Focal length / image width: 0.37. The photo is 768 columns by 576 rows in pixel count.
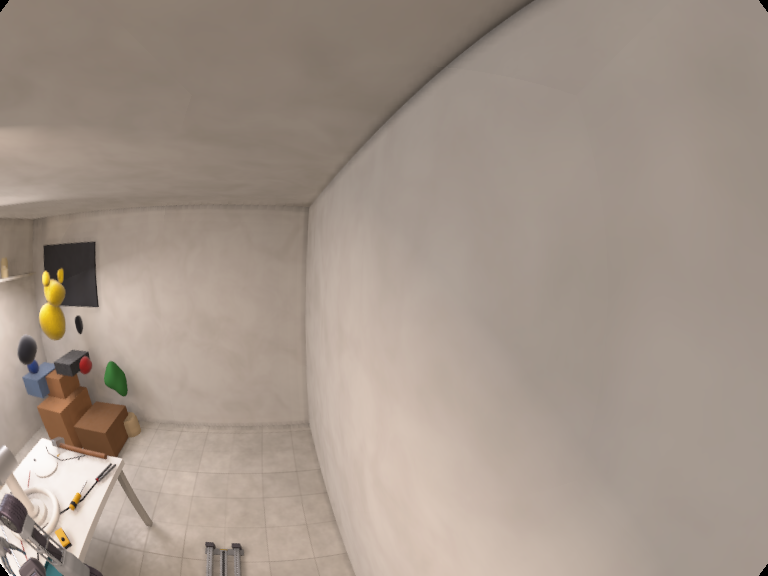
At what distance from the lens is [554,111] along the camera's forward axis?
0.248 meters

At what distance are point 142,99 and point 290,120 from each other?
0.464 meters

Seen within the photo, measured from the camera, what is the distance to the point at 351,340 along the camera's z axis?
3.642 ft

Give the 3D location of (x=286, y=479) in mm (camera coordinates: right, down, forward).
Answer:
(-946, 1859, 2220)

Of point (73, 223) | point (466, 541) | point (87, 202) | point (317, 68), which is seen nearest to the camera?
point (466, 541)

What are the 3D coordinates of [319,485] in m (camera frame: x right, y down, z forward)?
(-0.614, 1.880, 2.213)

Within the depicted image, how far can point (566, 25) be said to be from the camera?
0.189m

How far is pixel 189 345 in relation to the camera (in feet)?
8.534

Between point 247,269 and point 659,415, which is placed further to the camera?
point 247,269

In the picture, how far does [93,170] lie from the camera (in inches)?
32.15

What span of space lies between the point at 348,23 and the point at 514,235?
1.446ft

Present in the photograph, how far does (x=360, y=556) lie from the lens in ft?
3.636

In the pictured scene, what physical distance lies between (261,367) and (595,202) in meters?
3.300

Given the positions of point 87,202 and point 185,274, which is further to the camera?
point 185,274

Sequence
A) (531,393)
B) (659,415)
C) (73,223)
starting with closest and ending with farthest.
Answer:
(659,415) → (531,393) → (73,223)

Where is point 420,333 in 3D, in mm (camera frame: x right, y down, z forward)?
(75, 93, 576)

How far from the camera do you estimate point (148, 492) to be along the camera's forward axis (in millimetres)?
1488

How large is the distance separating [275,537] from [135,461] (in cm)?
178.2

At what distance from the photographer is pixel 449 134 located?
0.461 m

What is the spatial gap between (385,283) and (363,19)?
2.029ft

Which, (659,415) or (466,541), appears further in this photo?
(466,541)

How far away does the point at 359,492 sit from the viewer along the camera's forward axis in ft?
3.458

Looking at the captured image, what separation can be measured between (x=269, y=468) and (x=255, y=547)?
98.5 cm
